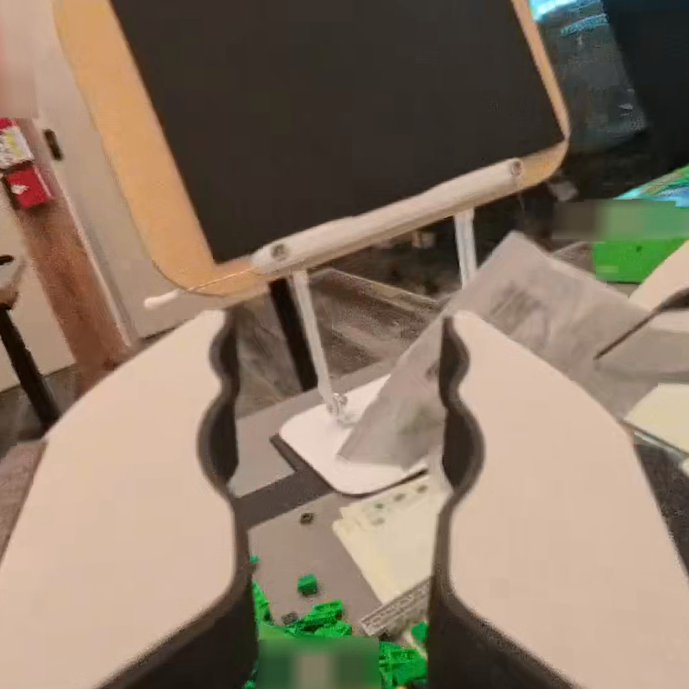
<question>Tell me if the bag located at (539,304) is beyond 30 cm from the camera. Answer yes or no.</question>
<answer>no</answer>
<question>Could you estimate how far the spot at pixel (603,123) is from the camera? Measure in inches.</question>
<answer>149.2 in</answer>
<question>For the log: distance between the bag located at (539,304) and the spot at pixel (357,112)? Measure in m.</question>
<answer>0.323 m</answer>
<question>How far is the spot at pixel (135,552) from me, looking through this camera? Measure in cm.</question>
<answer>7.6 cm</answer>
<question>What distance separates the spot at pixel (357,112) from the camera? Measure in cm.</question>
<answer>47.8 cm</answer>
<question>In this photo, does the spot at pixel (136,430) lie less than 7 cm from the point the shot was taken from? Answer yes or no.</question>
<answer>no</answer>
